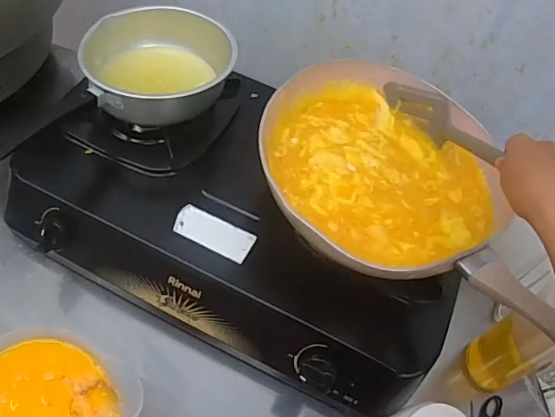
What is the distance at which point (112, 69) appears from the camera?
0.615 meters

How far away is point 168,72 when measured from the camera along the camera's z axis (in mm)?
629

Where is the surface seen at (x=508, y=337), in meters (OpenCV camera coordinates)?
(0.316, 0.162, 0.603)

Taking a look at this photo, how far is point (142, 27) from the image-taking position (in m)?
0.627

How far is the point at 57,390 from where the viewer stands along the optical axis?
37.1 cm

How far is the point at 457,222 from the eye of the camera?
53.2cm

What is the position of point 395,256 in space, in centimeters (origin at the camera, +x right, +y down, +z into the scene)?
(11.9, 4.6, 48.8)

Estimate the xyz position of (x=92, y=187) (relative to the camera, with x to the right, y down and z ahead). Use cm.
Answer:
(-24.6, -3.3, 63.4)

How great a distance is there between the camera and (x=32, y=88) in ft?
2.621

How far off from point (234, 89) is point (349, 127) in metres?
0.186

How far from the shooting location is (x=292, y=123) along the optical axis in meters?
0.575

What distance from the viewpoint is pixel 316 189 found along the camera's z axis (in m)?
0.523

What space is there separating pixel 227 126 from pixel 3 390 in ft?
1.427

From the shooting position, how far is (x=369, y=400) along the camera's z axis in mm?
533
